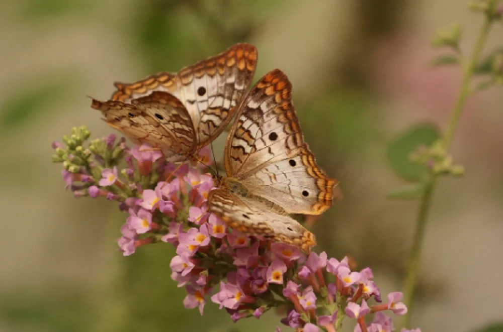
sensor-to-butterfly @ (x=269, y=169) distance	23.2 cm
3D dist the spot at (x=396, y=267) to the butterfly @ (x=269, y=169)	13.0 cm
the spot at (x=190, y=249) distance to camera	20.6 cm
